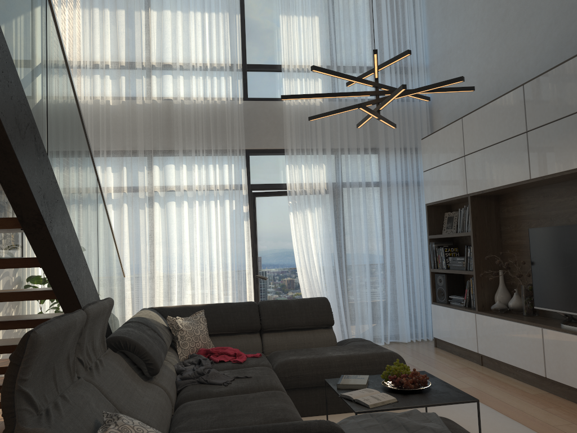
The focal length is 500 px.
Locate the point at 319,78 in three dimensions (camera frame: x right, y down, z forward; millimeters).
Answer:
(399, -1763, 6369)

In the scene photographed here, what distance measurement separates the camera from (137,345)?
9.17ft

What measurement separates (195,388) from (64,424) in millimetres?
1393

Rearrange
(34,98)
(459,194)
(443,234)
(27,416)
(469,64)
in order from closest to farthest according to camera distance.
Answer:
(27,416), (34,98), (459,194), (469,64), (443,234)

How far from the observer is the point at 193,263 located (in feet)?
19.1

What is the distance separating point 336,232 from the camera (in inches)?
245

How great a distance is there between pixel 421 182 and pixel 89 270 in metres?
4.58

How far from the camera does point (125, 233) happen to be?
230 inches

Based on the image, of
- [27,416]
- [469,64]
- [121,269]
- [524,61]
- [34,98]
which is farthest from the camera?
[469,64]

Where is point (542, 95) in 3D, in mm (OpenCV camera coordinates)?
(1966, -938, 3862)

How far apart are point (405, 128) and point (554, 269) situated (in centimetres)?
292

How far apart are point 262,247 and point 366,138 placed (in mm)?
1925

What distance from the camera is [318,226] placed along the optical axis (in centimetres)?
612

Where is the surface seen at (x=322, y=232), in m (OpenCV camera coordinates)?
(0.41, 0.19, 6.05)

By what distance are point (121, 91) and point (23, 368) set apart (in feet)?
16.3

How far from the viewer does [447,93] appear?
6084 millimetres

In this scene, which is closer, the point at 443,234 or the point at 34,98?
the point at 34,98

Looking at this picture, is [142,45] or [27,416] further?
[142,45]

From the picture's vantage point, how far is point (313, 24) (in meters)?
6.26

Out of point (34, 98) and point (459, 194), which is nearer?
point (34, 98)

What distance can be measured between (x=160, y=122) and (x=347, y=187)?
2.38 m

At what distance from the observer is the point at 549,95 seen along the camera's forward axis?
3.78m

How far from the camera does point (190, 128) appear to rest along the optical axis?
594 cm
